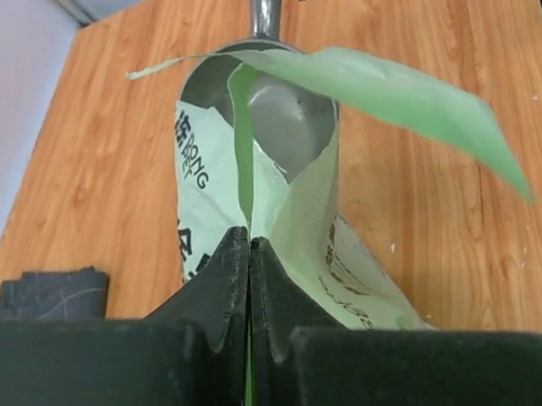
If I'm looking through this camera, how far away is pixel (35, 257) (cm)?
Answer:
Around 62.7 centimeters.
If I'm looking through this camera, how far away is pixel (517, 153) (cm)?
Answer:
Around 37.8 centimeters.
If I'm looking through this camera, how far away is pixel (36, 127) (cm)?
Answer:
Around 78.8 centimeters.
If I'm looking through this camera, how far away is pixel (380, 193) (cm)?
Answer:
Around 42.1 centimeters.
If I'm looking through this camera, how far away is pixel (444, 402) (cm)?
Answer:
Around 3.2 centimeters.
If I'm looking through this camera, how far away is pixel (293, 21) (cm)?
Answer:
Around 57.5 centimeters.
